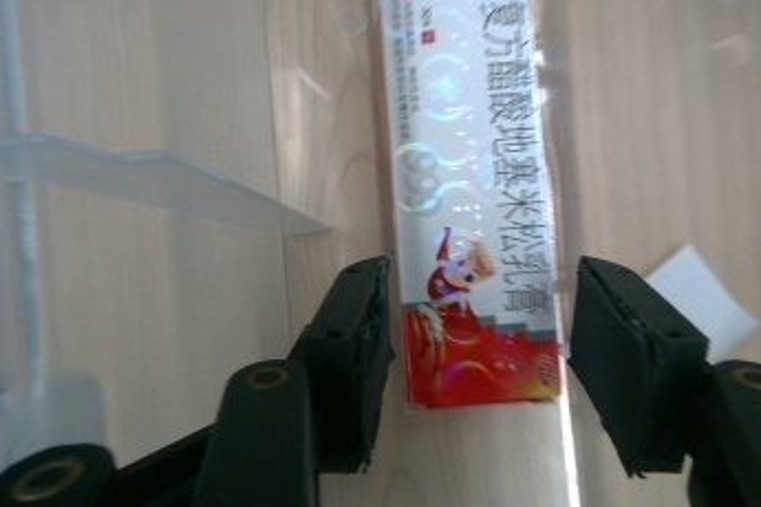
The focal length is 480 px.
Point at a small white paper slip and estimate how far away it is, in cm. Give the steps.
Pixel: (684, 281)
Edges: (669, 260), (735, 343)
Apparent size = √((735 - 669)² + (343 - 260)²) = 106 px
Physical size ≈ 3.3 cm
Depth = focal length × physical size / apparent size = 480 × 3.3 / 106 = 14.9 cm
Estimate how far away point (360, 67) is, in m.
0.148
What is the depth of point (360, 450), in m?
0.077
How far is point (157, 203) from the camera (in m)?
0.147
